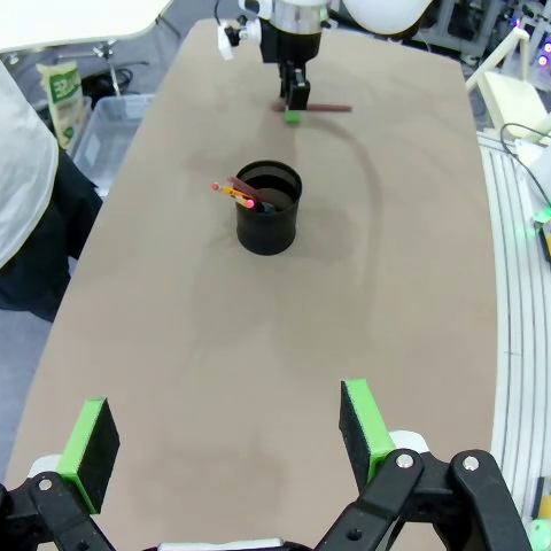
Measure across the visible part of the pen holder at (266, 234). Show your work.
Real size ≈ 12.3 cm
Opposite edges: (267, 255), (270, 161)
Apparent size = √((270 - 267)² + (255 - 161)²) = 94 px
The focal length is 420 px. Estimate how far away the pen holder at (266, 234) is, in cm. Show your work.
Distance = focal length × real size / apparent size = 420 × 12.3 / 94 = 55.0 cm
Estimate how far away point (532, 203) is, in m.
0.705
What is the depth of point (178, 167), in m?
0.632
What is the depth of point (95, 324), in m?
0.534
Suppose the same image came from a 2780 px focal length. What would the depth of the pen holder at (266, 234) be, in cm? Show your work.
Distance = focal length × real size / apparent size = 2780 × 12.3 / 94 = 363.8 cm
